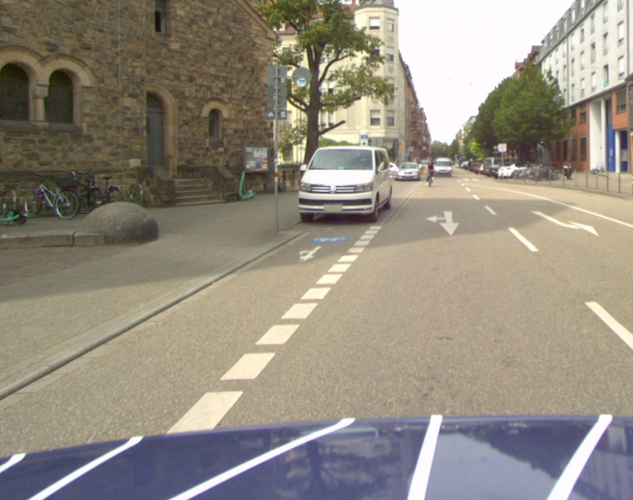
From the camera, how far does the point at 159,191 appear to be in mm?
15758

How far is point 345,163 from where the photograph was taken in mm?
13718

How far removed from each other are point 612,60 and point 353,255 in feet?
127

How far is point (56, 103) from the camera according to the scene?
15.0 m

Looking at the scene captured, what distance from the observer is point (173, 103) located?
59.9ft

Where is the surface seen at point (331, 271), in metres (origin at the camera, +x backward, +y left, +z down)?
(-7.98, -0.31, 0.31)

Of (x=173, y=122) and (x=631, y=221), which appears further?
(x=173, y=122)

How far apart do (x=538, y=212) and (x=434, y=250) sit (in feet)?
23.8

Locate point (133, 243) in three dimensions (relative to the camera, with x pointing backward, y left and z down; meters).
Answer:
(-10.10, 3.07, -0.20)

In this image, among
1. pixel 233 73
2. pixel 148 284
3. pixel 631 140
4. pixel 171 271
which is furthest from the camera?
pixel 631 140

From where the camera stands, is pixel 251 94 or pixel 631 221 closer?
pixel 631 221

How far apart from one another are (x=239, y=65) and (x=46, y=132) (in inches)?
313

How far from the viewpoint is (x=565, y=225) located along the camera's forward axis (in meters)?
11.5

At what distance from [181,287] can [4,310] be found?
1789mm

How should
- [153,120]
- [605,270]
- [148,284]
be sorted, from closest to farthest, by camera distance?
[605,270] → [148,284] → [153,120]

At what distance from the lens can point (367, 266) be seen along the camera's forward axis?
8.22m

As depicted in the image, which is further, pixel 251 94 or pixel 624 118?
pixel 624 118

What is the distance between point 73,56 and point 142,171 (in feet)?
11.5

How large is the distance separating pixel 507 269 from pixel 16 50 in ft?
42.3

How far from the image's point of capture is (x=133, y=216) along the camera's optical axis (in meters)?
10.3

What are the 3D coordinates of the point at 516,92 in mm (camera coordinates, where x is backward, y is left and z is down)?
(-51126, -22509, -17438)

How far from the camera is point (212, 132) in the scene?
71.2ft

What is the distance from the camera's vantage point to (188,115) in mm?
18695
